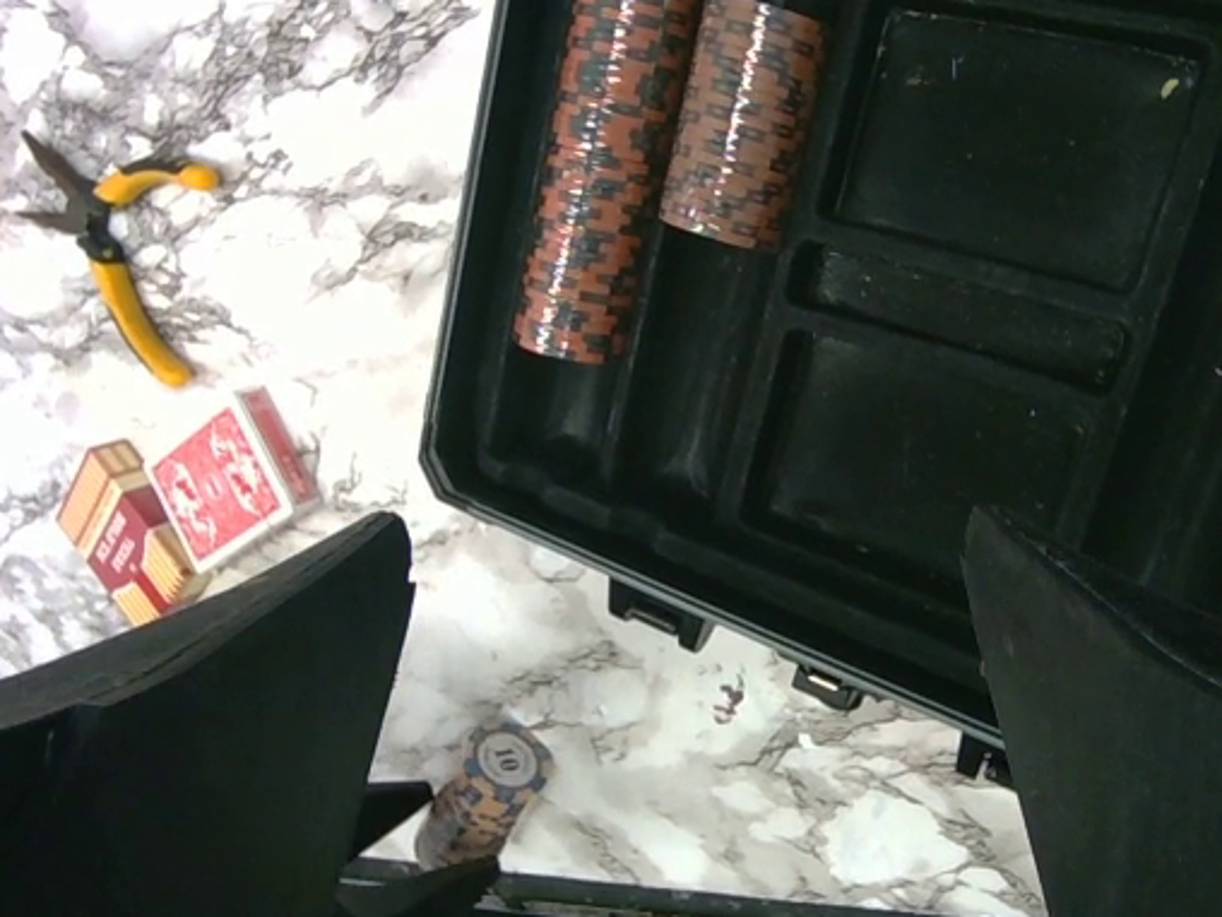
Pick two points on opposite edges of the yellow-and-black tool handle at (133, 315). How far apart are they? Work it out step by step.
Actual span: about 8.0 cm
Opposite edges: (96, 255), (177, 386)
Span in the image = sqrt((177 - 96)^2 + (386 - 255)^2) = 154 px
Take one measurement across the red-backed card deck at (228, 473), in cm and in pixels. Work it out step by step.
Actual span: about 6.3 cm
Opposite edges: (203, 422), (261, 538)
Span in the image = sqrt((261 - 203)^2 + (538 - 422)^2) = 130 px
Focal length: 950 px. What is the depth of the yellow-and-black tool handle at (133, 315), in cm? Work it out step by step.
Distance = focal length * actual span / span in the image = 950 * 8.0 / 154 = 49.4 cm
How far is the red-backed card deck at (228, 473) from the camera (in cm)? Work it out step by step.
Distance = focal length * actual span / span in the image = 950 * 6.3 / 130 = 46.0 cm
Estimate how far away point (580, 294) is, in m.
0.30
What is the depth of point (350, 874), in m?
0.52
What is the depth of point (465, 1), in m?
0.36
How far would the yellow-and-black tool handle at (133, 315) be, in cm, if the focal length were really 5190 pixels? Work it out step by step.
Distance = focal length * actual span / span in the image = 5190 * 8.0 / 154 = 269.6 cm
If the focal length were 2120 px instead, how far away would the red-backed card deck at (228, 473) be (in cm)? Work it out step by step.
Distance = focal length * actual span / span in the image = 2120 * 6.3 / 130 = 102.7 cm
